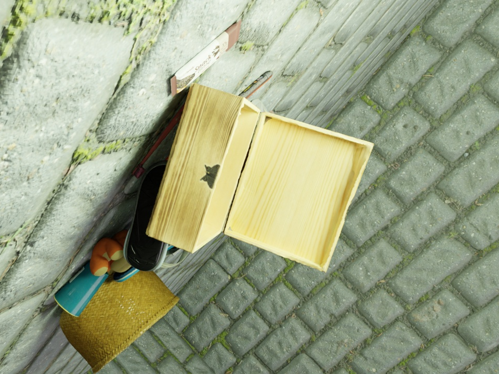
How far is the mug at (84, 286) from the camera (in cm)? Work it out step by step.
Edge pixels: (88, 262), (57, 304)
Real size across the view ≈ 12.5 cm
Size in the image = √((88 − 57)² + (304 − 262)²) = 52 px
Focal length ≈ 480 px
Depth = focal length × real size / size in the image = 480 × 12.5 / 52 = 115.4 cm
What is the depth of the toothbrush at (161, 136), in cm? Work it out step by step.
Edge pixels: (184, 105), (134, 177)
Real size across the view ≈ 16.3 cm
Size in the image = √((184 − 134)² + (177 − 105)²) = 88 px
Depth = focal length × real size / size in the image = 480 × 16.3 / 88 = 88.9 cm
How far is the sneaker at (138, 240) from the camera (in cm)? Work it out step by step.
Edge pixels: (153, 165), (152, 270)
Real size across the view ≈ 23.4 cm
Size in the image = √((153 − 152)² + (270 − 165)²) = 105 px
Depth = focal length × real size / size in the image = 480 × 23.4 / 105 = 107.0 cm
